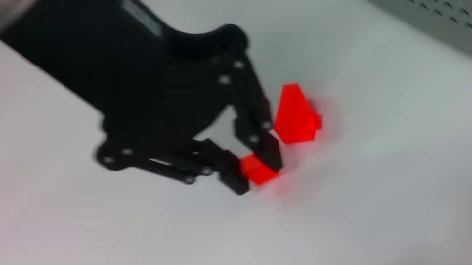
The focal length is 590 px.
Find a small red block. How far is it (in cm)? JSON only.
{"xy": [297, 121], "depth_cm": 32.0}
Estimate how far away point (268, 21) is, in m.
0.410
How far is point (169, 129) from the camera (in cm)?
25.6
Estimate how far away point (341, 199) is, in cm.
29.2
